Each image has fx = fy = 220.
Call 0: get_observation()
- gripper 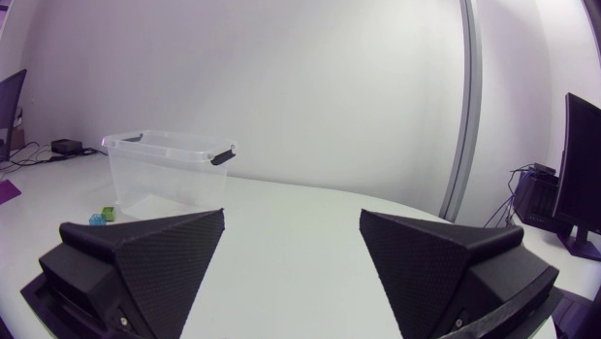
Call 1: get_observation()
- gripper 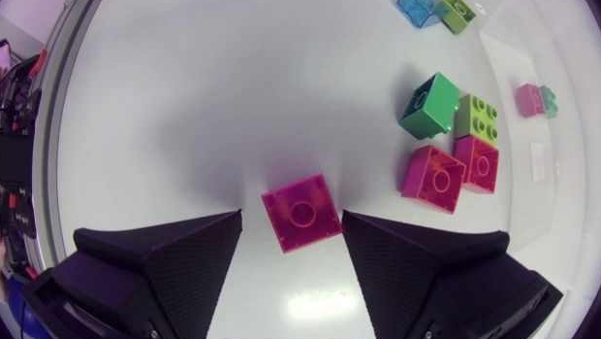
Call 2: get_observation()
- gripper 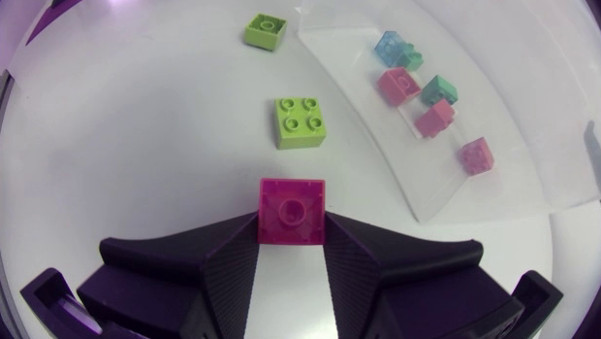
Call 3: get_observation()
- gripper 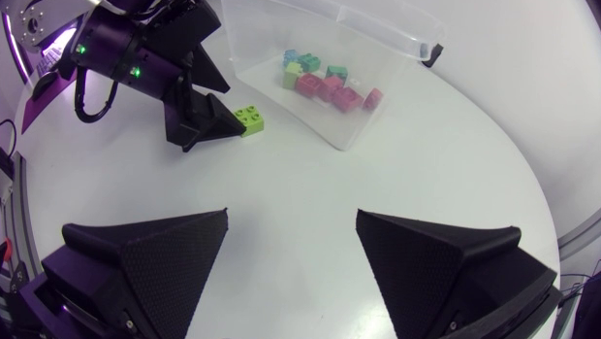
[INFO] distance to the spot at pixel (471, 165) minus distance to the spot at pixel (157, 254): 26 centimetres
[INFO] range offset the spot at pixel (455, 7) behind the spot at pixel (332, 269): 12 centimetres
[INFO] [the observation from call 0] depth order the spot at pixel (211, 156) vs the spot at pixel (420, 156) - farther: the spot at pixel (420, 156)
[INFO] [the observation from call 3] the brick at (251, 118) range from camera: 27 centimetres
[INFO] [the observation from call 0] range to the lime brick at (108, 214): 33 centimetres
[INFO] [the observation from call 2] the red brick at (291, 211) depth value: 11 centimetres
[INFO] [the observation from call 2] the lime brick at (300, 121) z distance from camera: 14 centimetres
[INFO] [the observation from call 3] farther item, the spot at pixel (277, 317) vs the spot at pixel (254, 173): the spot at pixel (254, 173)
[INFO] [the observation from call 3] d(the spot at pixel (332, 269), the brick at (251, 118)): 20 centimetres
